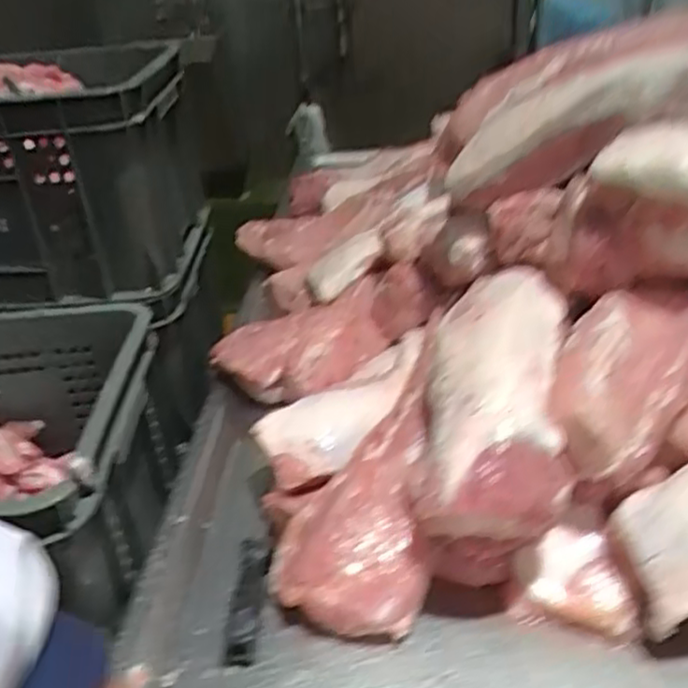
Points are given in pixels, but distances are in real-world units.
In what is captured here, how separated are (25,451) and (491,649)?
0.623 meters

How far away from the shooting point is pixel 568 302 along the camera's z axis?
0.744 meters

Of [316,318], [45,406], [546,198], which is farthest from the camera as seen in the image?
[316,318]

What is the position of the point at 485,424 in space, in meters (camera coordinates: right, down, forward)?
(0.123, 0.070, 0.612)

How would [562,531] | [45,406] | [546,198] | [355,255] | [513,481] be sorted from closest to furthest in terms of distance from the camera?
[513,481] < [562,531] < [546,198] < [45,406] < [355,255]

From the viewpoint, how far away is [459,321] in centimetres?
74.0

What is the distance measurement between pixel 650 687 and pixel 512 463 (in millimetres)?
216

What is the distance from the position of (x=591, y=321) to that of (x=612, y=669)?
316mm

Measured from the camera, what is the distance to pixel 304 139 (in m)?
2.439

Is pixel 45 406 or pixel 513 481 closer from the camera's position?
pixel 513 481

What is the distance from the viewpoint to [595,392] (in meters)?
0.641

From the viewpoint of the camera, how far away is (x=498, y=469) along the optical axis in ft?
1.967

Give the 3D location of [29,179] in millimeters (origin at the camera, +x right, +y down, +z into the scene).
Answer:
(-346, -181, 775)

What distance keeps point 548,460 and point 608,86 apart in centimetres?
40.9

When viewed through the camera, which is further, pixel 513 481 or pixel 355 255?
pixel 355 255

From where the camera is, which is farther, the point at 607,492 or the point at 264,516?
the point at 264,516

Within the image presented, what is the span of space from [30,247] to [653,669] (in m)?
0.768

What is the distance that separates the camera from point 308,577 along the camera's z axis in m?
0.639

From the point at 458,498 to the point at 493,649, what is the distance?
15.5 centimetres

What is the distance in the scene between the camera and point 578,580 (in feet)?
2.110

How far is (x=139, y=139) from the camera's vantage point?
2.476 ft

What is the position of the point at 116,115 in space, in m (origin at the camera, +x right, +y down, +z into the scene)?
(-0.242, -0.243, 0.750)

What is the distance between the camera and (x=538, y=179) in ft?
2.586
